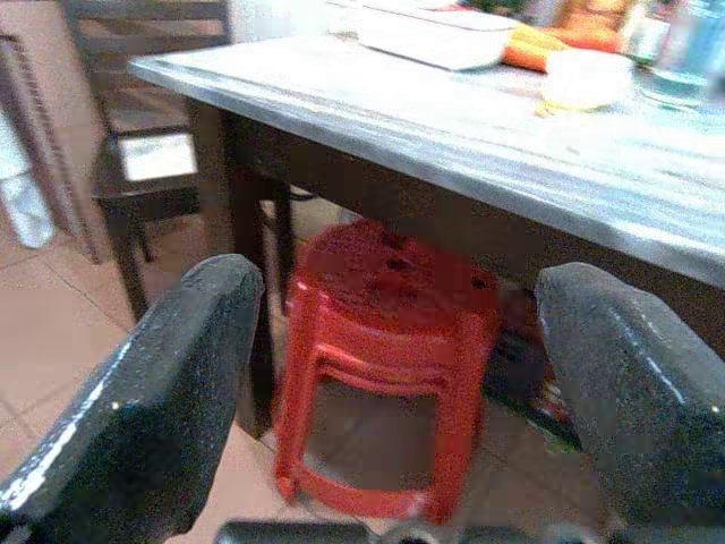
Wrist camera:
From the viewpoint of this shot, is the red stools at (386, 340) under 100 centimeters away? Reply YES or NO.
YES
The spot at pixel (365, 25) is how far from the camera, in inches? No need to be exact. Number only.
25
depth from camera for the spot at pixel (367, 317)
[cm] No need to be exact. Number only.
59
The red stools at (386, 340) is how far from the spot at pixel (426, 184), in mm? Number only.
244
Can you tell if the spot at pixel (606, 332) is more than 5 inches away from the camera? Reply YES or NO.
NO
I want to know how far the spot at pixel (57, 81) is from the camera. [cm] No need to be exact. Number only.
105
